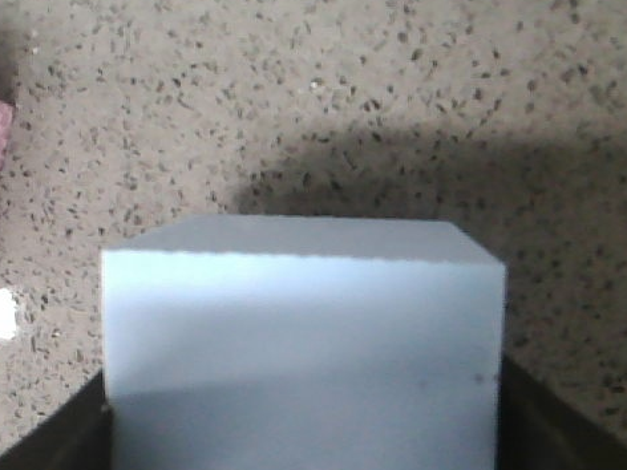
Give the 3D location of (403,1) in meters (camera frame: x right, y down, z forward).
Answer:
(0.021, -0.054, 0.151)

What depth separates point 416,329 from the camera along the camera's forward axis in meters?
0.09

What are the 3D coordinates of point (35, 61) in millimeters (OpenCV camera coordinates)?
(-77, -48, 180)

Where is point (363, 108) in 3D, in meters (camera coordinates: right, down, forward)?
(0.012, -0.030, 0.155)

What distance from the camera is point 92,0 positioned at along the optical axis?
0.569ft

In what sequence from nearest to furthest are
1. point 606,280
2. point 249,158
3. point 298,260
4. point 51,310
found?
point 298,260 → point 606,280 → point 249,158 → point 51,310

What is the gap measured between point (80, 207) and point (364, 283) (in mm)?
118

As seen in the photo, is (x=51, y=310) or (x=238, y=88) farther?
(x=51, y=310)

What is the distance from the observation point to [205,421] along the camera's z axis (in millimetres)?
91

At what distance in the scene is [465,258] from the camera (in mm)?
91

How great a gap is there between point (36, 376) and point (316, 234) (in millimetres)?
119

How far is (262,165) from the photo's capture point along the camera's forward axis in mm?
164

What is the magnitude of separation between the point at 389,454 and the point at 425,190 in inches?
3.01

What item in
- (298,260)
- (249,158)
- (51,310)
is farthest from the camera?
(51,310)

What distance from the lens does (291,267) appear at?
3.46 inches

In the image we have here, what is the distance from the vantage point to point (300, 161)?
161 millimetres

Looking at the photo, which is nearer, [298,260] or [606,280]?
[298,260]

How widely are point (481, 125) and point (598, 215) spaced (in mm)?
32

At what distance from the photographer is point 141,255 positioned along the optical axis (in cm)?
8.9

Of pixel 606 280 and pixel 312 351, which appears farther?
pixel 606 280

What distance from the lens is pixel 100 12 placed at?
17.3 cm

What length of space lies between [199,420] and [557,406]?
1.94 inches

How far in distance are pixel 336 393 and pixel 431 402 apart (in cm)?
1.3
